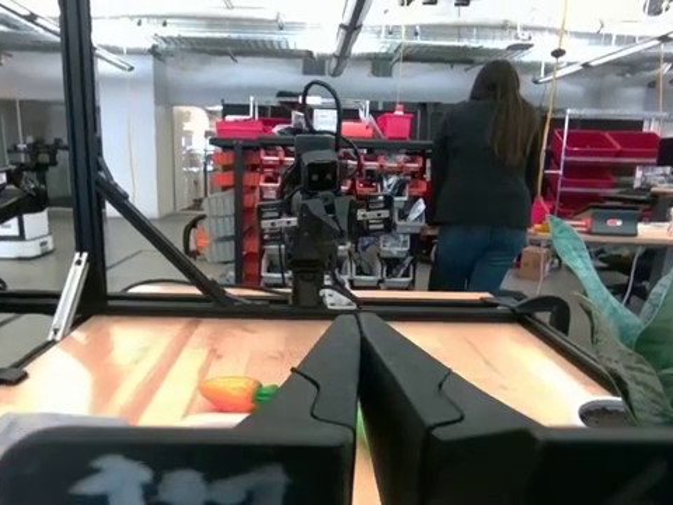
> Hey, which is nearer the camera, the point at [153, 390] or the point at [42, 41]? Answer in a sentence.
The point at [153, 390] and the point at [42, 41] differ in depth, and the closer of them is the point at [153, 390].
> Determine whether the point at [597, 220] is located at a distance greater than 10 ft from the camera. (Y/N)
N
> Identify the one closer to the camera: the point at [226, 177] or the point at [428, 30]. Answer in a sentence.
Out of the point at [226, 177] and the point at [428, 30], closest to the camera is the point at [226, 177].
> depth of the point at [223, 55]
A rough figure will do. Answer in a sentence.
In camera coordinates, the point at [223, 55] has a depth of 16 ft.
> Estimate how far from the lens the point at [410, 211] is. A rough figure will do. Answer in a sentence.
In this image, the depth of the point at [410, 211] is roughly 7 ft.
